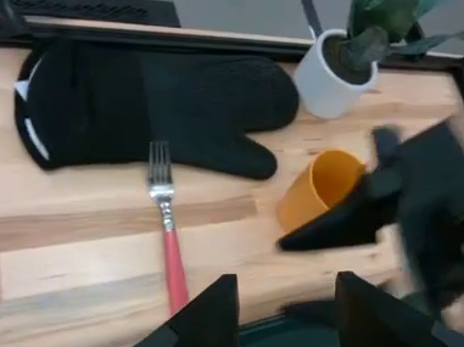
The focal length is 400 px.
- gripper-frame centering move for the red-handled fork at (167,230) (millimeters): 100 left and 99 down
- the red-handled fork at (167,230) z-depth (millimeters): 425
